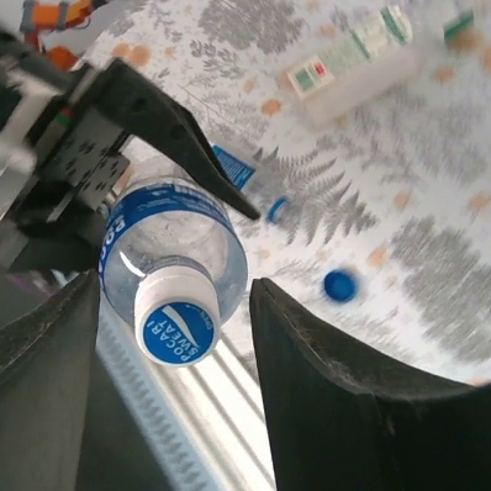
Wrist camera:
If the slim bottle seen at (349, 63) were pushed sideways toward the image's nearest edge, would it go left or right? Right.
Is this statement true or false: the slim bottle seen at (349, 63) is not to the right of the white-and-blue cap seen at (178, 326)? False.
